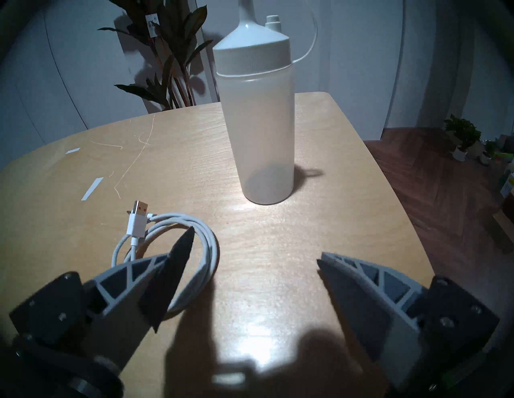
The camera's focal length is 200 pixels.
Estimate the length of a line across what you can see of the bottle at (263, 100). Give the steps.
Actual size ≈ 4.7 cm
Edges: (221, 105), (294, 97)
Size in pixels = √((294 - 221)² + (105 - 97)²) = 73 px
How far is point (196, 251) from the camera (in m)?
0.16
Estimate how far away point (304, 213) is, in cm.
16.8
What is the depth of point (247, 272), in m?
0.14
